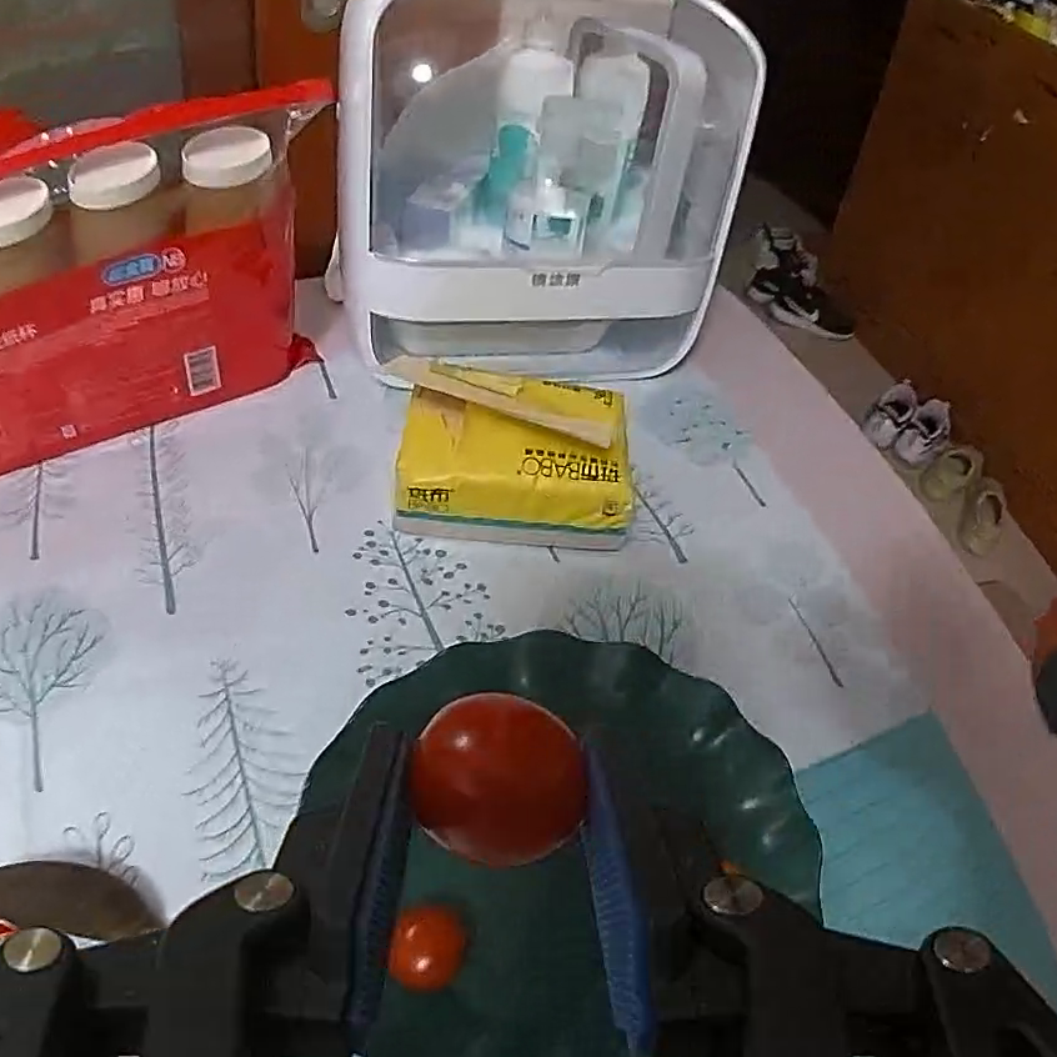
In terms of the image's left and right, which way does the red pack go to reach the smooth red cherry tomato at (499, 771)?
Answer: Right
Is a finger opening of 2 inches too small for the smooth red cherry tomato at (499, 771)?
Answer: Nope
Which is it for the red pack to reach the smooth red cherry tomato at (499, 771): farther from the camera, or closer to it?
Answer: Closer
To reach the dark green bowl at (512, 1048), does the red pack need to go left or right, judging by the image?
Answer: Right
